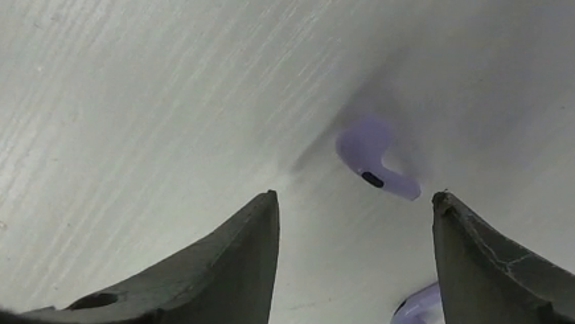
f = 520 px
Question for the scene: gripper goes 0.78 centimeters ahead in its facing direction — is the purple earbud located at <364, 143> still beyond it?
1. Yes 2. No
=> 1
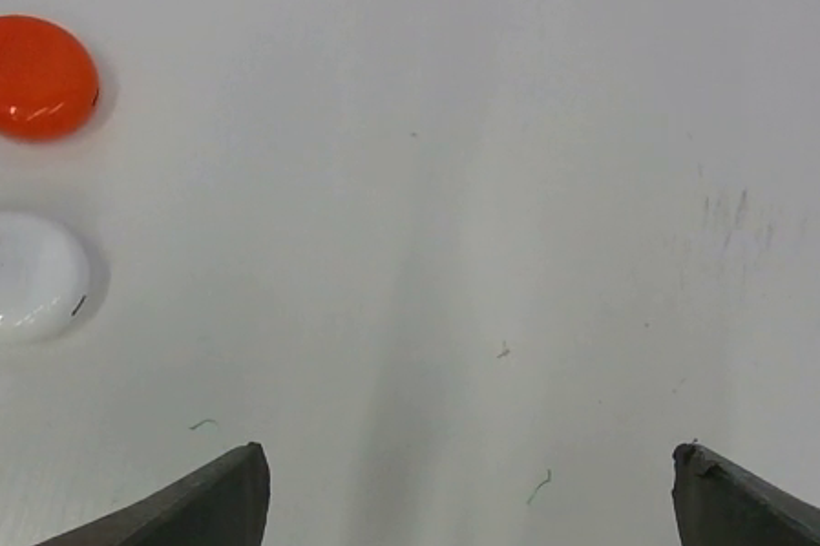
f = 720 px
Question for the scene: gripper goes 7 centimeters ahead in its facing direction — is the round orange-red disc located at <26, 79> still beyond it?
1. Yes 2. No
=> 1
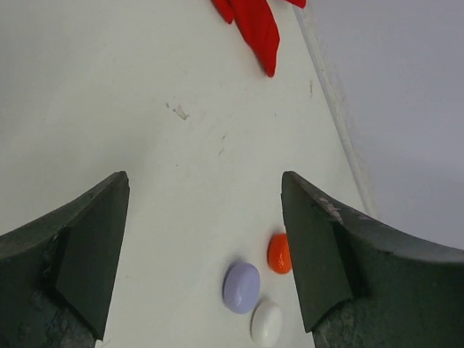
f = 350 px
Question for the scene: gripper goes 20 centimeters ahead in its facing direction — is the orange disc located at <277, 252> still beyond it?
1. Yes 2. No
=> 2
